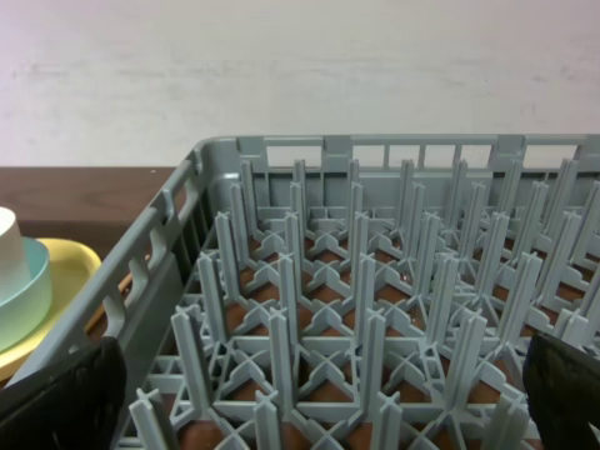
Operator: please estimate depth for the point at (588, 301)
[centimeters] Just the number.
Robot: 27.2
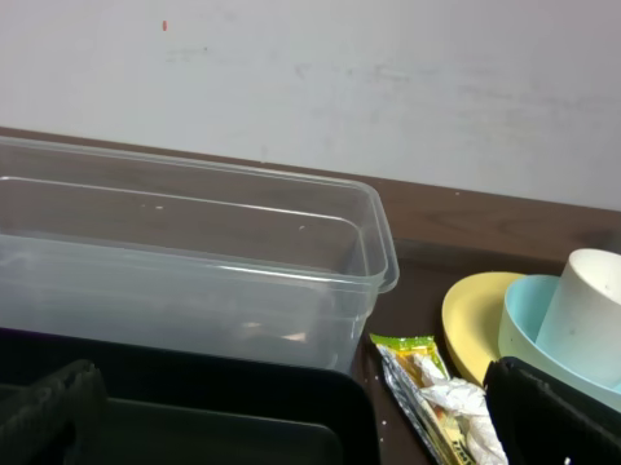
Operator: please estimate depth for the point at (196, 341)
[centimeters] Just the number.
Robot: 26.2
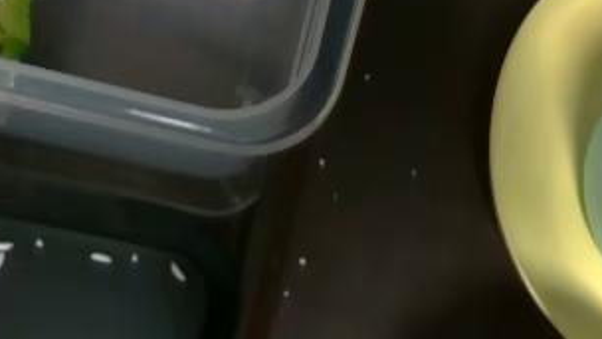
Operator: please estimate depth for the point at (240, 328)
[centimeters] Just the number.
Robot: 21.6
